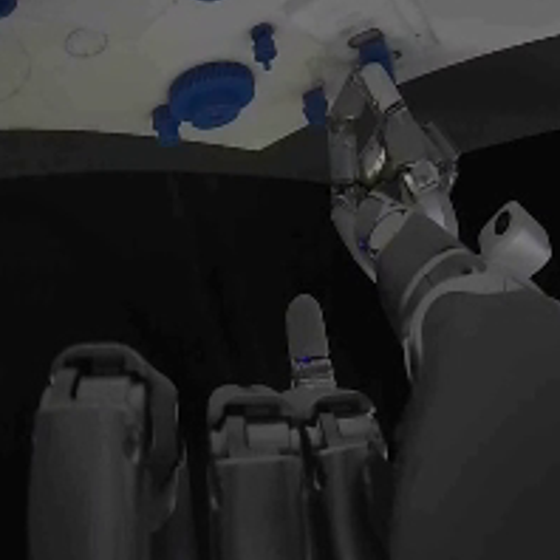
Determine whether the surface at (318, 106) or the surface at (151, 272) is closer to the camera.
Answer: The surface at (318, 106).
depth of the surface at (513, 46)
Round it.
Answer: 12in.
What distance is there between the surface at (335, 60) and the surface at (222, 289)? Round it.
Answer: 27in.
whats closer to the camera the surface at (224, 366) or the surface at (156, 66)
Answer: The surface at (156, 66).
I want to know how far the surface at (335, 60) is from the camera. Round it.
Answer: 11in.
